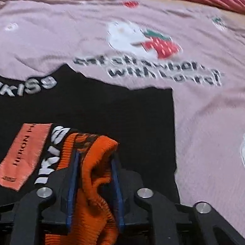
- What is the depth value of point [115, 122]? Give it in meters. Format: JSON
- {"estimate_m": 0.198}
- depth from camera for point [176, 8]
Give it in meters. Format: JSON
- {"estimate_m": 0.513}
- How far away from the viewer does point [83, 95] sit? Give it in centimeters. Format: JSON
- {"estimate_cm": 22.6}
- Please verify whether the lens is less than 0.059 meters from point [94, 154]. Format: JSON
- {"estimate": false}
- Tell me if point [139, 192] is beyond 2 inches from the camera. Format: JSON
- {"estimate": true}
